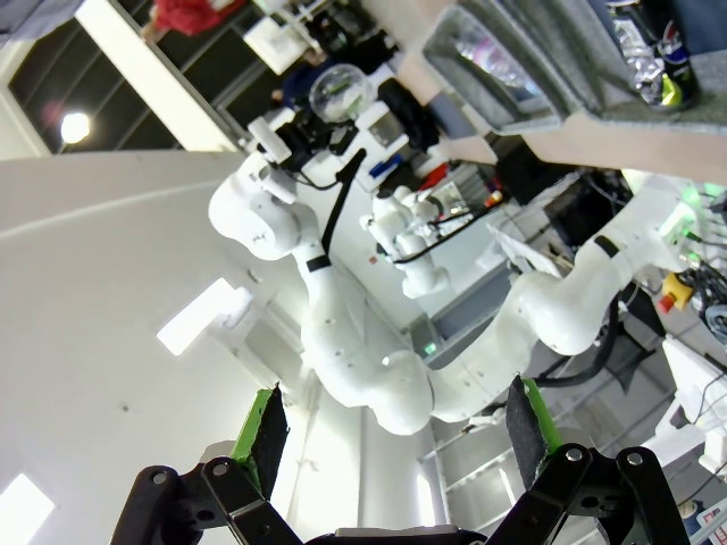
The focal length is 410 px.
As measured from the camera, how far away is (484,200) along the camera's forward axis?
1954 millimetres

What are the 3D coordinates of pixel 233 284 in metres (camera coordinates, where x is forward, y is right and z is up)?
(3.111, -0.982, -0.004)

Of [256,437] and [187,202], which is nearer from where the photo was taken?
[256,437]

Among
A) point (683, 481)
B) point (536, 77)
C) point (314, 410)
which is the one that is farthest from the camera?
point (314, 410)

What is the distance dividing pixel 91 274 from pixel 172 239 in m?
0.96

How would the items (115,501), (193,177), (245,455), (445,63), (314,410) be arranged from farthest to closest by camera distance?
(193,177), (314,410), (115,501), (445,63), (245,455)

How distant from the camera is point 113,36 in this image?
478.7 centimetres

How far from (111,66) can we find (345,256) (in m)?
4.72

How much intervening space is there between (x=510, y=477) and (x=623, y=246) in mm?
2916

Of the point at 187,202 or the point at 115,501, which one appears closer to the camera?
the point at 115,501

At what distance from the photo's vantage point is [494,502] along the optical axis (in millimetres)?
2944

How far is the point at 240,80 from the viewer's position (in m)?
5.38

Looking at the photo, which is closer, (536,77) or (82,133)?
(536,77)

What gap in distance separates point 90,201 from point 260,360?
1.54 meters

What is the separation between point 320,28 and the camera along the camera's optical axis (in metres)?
4.02

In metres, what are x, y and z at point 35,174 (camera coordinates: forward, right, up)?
(1.800, -1.856, 0.626)

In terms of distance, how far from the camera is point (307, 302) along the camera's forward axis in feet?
13.40

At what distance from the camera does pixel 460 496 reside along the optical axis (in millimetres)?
3166

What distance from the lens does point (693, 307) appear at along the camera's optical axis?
2.535 feet

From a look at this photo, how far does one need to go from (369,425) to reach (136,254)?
2.20 meters

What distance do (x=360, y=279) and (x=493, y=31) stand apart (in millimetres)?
5470

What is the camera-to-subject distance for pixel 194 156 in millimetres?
4089

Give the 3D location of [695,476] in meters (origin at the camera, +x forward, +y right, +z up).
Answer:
(1.649, 1.940, -1.116)
